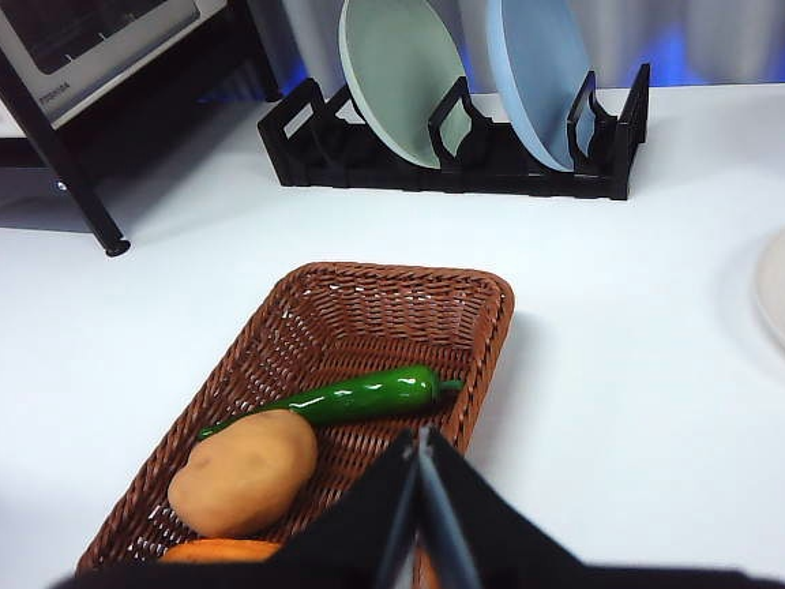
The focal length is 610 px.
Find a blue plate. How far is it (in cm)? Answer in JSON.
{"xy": [537, 75], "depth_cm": 59.0}
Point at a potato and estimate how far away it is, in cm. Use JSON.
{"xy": [243, 471], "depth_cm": 35.7}
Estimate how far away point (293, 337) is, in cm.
48.1
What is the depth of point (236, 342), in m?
0.446
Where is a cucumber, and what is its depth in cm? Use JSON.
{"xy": [342, 401], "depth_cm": 41.8}
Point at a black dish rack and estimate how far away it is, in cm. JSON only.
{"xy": [485, 149], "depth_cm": 66.9}
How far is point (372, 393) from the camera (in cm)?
41.4
